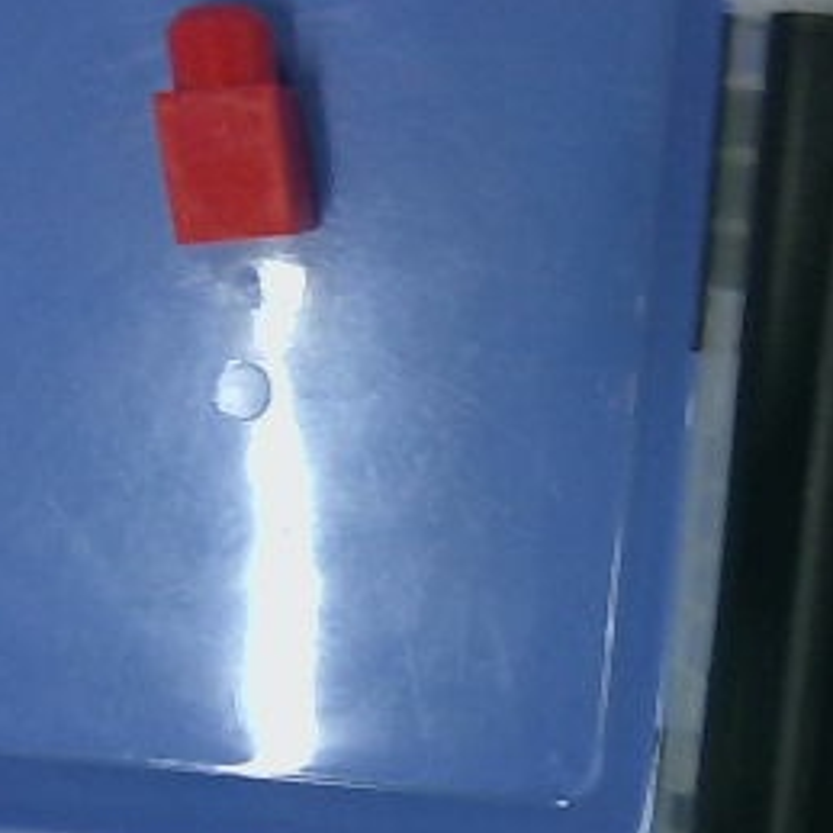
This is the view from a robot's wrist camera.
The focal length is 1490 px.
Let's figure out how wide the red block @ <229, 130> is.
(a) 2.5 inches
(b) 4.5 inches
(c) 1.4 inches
(c)
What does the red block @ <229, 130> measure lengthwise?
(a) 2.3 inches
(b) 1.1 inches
(a)
